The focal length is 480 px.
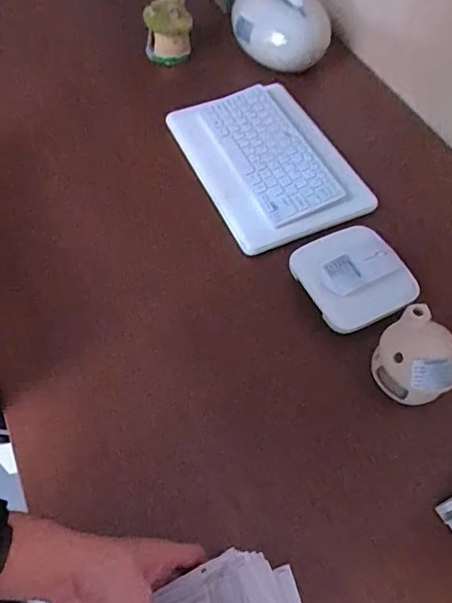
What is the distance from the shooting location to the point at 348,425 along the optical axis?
58.5cm

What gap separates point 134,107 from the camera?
2.458ft

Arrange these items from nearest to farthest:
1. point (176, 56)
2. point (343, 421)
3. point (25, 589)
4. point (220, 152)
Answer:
1. point (25, 589)
2. point (343, 421)
3. point (220, 152)
4. point (176, 56)

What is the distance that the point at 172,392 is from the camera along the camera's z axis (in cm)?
63.5

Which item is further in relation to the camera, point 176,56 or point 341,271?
point 176,56

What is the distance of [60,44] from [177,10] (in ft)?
1.280

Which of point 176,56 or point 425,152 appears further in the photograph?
point 176,56

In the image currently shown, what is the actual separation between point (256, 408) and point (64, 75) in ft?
1.621

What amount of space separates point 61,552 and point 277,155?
1.954 feet

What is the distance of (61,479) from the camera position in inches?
21.94

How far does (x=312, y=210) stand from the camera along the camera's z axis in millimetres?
694

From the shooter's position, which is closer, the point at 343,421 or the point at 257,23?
the point at 343,421

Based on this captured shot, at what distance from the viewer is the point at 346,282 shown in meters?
0.596

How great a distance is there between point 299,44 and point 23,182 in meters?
0.556

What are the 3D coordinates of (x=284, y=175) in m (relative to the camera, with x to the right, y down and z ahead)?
(0.089, -0.191, 0.723)

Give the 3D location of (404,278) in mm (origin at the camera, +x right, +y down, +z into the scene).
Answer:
(226, -29, 604)

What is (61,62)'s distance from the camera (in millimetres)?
603

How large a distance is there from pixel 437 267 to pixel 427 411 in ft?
0.748

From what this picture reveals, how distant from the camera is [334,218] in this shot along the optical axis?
0.704m

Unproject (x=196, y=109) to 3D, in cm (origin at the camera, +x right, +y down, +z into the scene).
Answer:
(-5.0, -32.6, 80.9)

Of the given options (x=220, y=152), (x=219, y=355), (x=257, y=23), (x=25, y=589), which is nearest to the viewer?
(x=25, y=589)

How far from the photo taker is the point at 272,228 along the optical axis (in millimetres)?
685

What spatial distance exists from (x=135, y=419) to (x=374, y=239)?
0.385m
